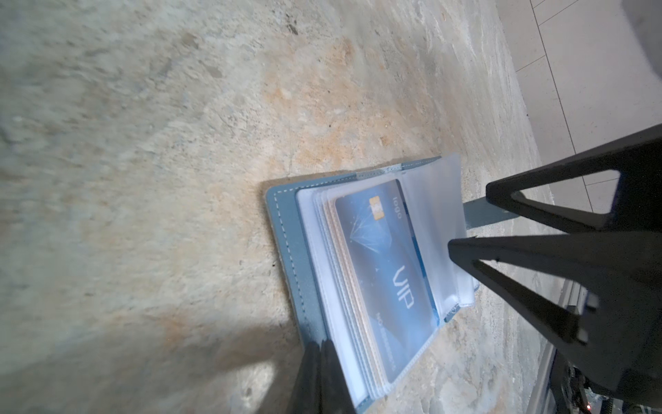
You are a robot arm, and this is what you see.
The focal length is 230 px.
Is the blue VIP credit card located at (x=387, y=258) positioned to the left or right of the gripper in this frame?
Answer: right
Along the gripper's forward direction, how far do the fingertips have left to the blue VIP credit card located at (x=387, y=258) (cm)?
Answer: 3.8
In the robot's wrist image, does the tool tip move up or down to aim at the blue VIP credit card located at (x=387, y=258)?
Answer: up
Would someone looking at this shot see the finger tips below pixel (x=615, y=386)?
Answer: no
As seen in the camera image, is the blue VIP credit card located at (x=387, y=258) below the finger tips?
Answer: no
